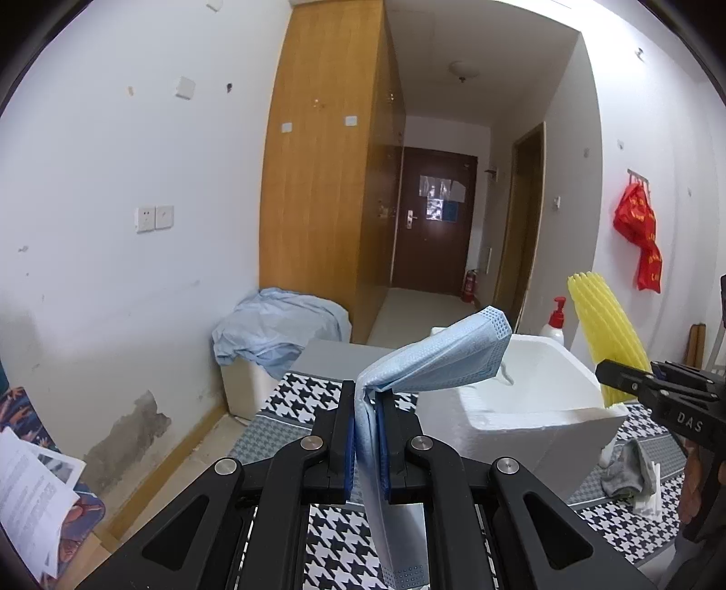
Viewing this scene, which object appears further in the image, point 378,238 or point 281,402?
point 378,238

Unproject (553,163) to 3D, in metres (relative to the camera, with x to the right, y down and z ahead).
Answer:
(1.364, -1.102, 1.456)

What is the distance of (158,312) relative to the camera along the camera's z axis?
0.83 m

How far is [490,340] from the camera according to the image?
0.12 m

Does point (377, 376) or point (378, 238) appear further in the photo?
point (378, 238)

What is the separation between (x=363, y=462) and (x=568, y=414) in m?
0.18

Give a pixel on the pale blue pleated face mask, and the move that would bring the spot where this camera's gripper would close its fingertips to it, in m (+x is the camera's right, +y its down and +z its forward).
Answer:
[436, 367], offset (0.030, -0.013, -0.016)

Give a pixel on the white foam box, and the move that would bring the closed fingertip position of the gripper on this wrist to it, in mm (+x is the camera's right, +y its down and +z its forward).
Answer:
(540, 399), offset (219, 70, 158)

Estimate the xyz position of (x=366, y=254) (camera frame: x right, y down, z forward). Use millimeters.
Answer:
(9, -377, 1704)

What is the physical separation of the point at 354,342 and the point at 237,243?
876 millimetres

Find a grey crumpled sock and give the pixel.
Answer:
[631, 468]

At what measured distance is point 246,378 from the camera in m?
1.17

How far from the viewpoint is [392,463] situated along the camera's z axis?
0.07 metres

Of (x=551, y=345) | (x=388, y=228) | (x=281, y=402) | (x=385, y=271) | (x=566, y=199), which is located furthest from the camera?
(x=385, y=271)

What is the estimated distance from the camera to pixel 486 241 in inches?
130.84

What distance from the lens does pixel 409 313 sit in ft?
10.07

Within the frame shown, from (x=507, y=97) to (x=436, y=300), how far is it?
2.73 meters

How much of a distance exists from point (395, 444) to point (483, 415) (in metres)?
0.12

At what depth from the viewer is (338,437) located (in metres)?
0.08

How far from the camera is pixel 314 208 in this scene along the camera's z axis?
1383mm
